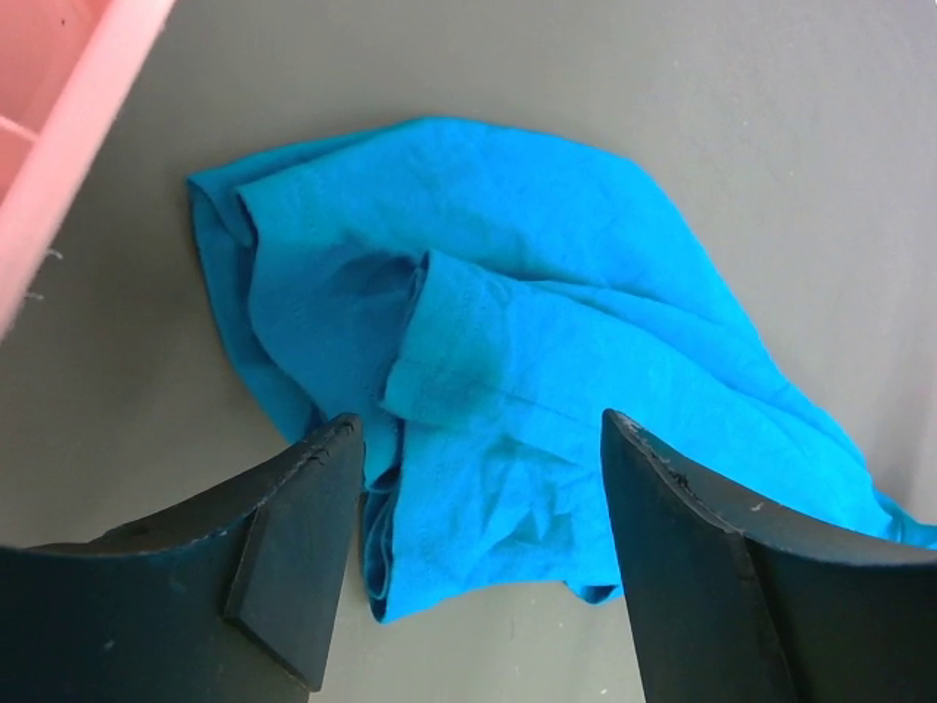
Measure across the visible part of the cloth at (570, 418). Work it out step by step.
Physical size ~ 19.3 cm
Endpoints: (523, 132), (601, 599)
Apparent size = sqrt((601 - 523)**2 + (599 - 132)**2) = 473 px
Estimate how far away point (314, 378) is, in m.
0.155
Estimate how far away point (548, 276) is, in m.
0.213
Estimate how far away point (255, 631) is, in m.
0.080
